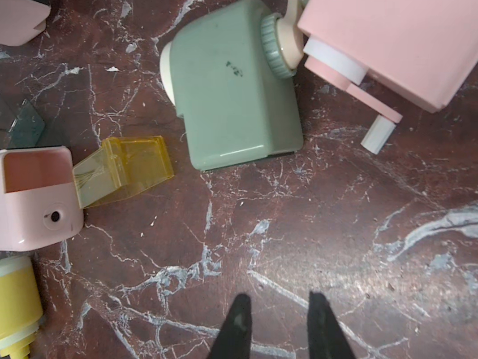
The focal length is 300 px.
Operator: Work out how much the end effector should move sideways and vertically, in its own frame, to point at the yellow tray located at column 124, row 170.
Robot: Move 10.5 cm left and 2.2 cm down.
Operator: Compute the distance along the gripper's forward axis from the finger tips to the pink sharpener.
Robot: Approx. 13.2 cm.
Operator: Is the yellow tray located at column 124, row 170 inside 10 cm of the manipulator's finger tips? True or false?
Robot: False
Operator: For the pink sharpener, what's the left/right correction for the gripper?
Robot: Best guess: 20.2 cm left.
